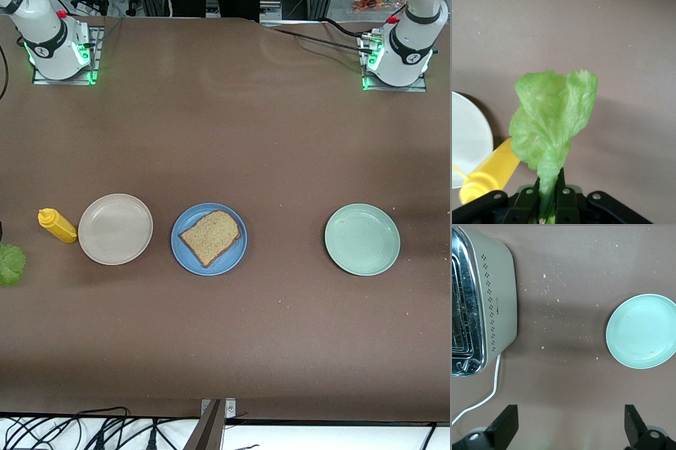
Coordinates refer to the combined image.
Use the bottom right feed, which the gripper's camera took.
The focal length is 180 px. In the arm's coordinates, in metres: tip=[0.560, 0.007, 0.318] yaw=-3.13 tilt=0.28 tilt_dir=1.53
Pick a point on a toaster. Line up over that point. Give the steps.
Toaster: at (475, 305)
Spot straight below the gripper: (580, 318)
Offset right in the picture ≈ -0.155 m
Offset up in the picture ≈ 0.071 m
Picture right, in the arm's axes = (cos(yaw), sin(yaw)) = (cos(-3.13), sin(-3.13)) = (-1.000, -0.012)
Picture up, in the arm's axes = (-sin(yaw), cos(yaw)) = (0.012, -1.000)
Move = offset right * picture right + offset up * picture up = -0.155 * (-1.000, -0.012) + 0.071 * (0.012, -1.000) = (0.156, -0.069) m
New position = tip + move = (0.560, 0.007) + (0.156, -0.069) = (0.716, -0.062) m
Length of the move = sqrt(0.156^2 + (-0.069)^2) = 0.171 m
Lined up before moving (within 0.02 m)? 0.171 >= 0.02, so no
